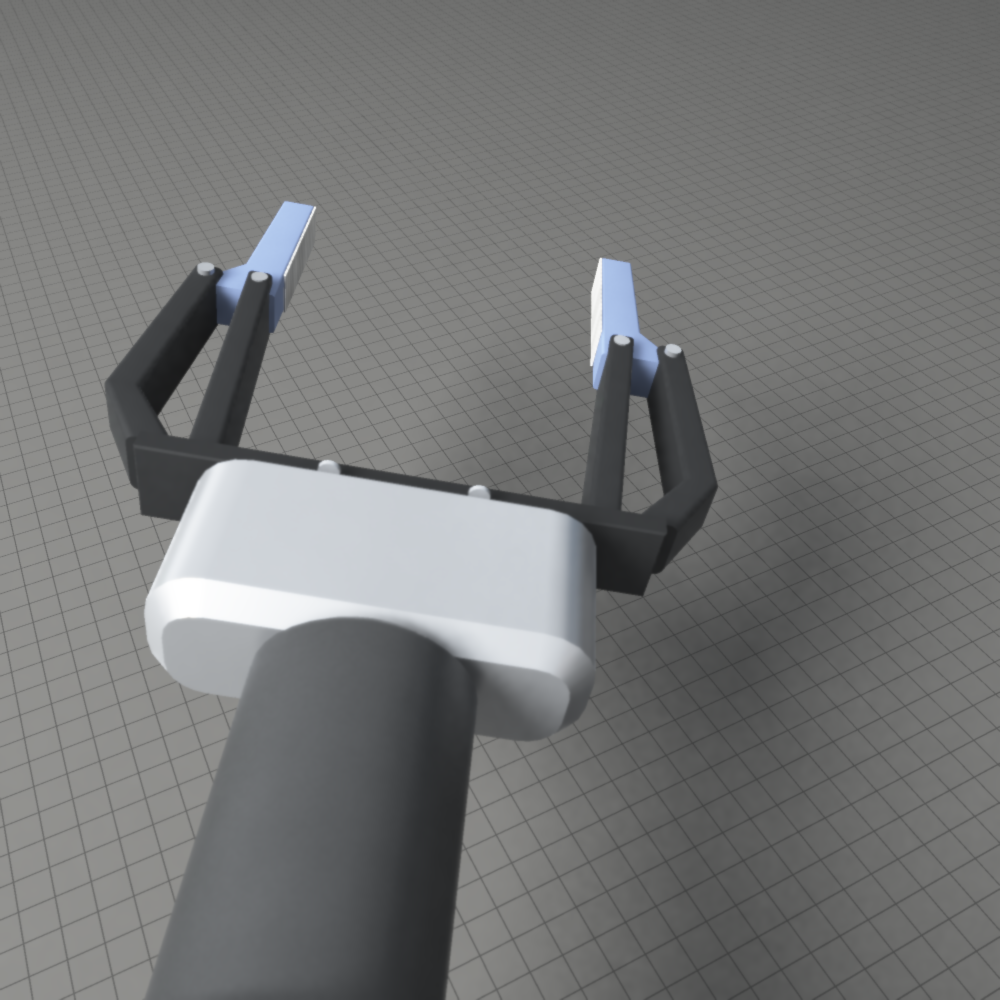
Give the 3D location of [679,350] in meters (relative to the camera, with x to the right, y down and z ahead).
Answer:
(0.051, -0.043, 0.294)

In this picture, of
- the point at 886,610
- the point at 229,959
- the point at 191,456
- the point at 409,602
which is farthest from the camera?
the point at 886,610

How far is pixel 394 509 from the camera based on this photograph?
218mm

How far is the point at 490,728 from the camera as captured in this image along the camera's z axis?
0.699 ft

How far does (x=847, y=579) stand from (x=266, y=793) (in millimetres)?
252

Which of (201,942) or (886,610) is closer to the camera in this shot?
(201,942)

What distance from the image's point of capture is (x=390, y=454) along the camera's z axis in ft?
1.348

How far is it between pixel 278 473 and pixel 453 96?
21.03 inches

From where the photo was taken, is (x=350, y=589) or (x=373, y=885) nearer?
(x=373, y=885)

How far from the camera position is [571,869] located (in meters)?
0.280

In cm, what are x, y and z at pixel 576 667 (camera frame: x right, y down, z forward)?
(1.5, 3.3, 20.2)

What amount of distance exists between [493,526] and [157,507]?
8.2cm

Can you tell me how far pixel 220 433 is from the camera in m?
0.238

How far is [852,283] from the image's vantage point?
0.504 metres

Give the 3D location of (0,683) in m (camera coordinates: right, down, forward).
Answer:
(-0.159, 0.059, 0.329)

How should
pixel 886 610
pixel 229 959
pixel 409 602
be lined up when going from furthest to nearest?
pixel 886 610, pixel 409 602, pixel 229 959

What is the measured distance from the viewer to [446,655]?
0.192m

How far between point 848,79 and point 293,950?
0.709 m

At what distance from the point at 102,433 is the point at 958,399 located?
14.05 inches

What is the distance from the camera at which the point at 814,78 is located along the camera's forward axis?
2.304 ft

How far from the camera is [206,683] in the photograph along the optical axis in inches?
8.26

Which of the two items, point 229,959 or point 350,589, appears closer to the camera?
point 229,959

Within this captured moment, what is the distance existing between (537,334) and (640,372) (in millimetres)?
183
